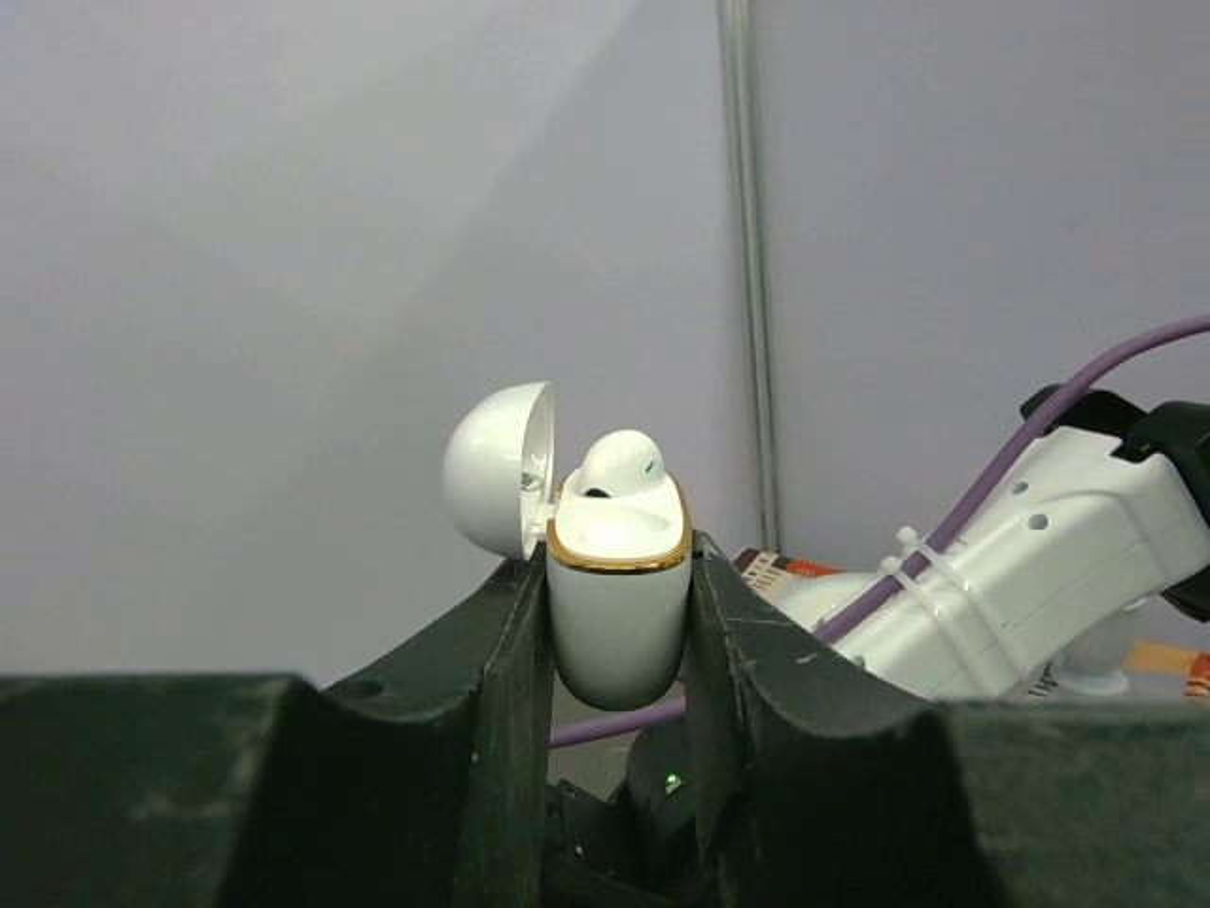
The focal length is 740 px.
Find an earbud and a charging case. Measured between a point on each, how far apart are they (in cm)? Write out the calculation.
Earbud: at (624, 464), depth ≈ 13.3 cm
Charging case: at (619, 553), depth ≈ 10.8 cm
Gap across the image ≈ 1.3 cm
Depth gap = 13.3 - 10.8 = 2.5 cm
Straight-line distance = √(gap across the image² + depth gap²) = √(1.3² + 2.5²) = 2.8 cm
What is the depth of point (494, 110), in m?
0.79
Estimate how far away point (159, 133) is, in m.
0.60
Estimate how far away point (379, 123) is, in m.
0.71
